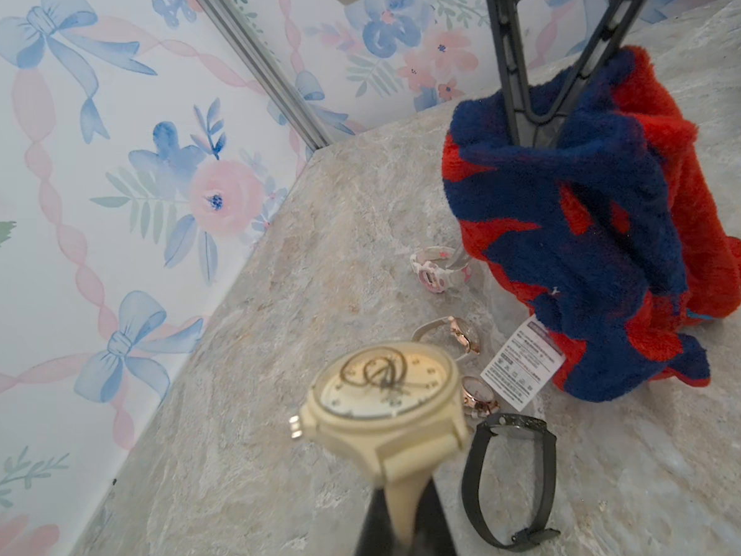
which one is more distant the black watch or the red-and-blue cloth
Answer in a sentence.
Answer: That's the black watch.
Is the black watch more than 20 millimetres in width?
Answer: Yes
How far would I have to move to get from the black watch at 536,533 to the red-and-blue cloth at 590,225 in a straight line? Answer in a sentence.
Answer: It's about 180 millimetres.
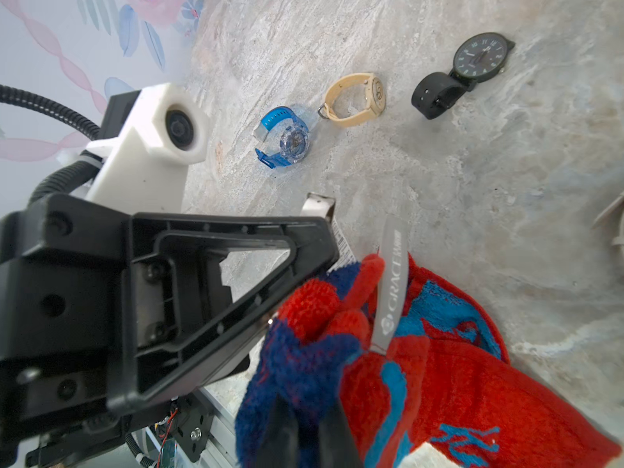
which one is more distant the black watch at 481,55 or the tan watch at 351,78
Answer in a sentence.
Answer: That's the tan watch.
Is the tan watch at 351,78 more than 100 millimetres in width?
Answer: No
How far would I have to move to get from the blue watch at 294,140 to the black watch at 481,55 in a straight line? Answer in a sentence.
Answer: It's about 190 millimetres.
